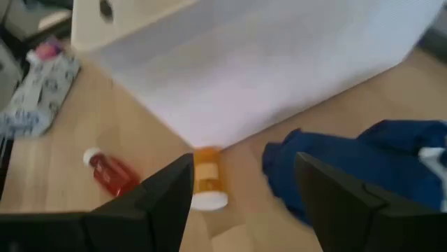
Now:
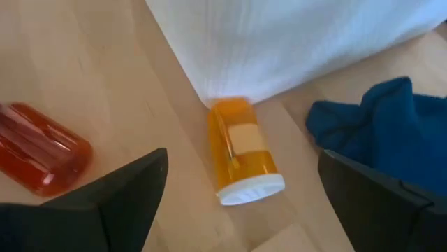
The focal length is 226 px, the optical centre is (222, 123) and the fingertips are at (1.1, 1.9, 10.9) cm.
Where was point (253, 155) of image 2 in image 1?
[206, 181]
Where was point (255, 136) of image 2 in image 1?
[212, 169]
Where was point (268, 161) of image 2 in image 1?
[216, 185]
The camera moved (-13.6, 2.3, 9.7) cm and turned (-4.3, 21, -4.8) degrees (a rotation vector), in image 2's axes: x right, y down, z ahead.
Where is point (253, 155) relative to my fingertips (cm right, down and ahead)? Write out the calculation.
Same point in image 1: (206, 181)
Lens distortion: small
Without the rotation = (206, 181) rotated by (4.3, -21, 4.8) degrees = (113, 163)
Disparity in x = 113 - 253 = -140 px
Pixels from centre = 113 - 222 = -109 px
Depth = (focal length * move right - pixels from centre * move ahead) / disparity = (226 * (-13.6) - (-109) * 9.7) / (-140) = (-3073.6 - (-1057.3)) / (-140) = -2016.3 / (-140) = 14.4 cm
Right of the camera = (x - centre x) * depth / focal length = (253 - 222) * 14.4 / 226 = 2.0 cm
Down from the camera = (y - centre y) * depth / focal length = (155 - 123) * 14.4 / 226 = 2.0 cm
Offset = (right, down, depth) - fingertips = (2.0, 2.0, 14.4) - (1.1, 1.9, 10.9) = (0.9, 0.1, 3.5) cm
Would closing now pinch that exact spot? no
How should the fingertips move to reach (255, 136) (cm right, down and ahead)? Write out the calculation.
Same point in image 1: (212, 169)
Lens distortion: small
Without the rotation = (212, 169) rotated by (4.3, -21, 4.8) degrees = (121, 150)
Disparity in x = 121 - 255 = -134 px
Pixels from centre = 121 - 222 = -101 px
Depth = (focal length * move right - pixels from centre * move ahead) / disparity = (226 * (-13.6) - (-101) * 9.7) / (-134) = (-3073.6 - (-979.7)) / (-134) = -2093.9 / (-134) = 15.6 cm
Right of the camera = (x - centre x) * depth / focal length = (255 - 222) * 15.6 / 226 = 2.3 cm
Down from the camera = (y - centre y) * depth / focal length = (136 - 123) * 15.6 / 226 = 0.9 cm
Offset = (right, down, depth) - fingertips = (2.3, 0.9, 15.6) - (1.1, 1.9, 10.9) = (1.2, -1.0, 4.7) cm
Would closing now pinch that exact spot? no
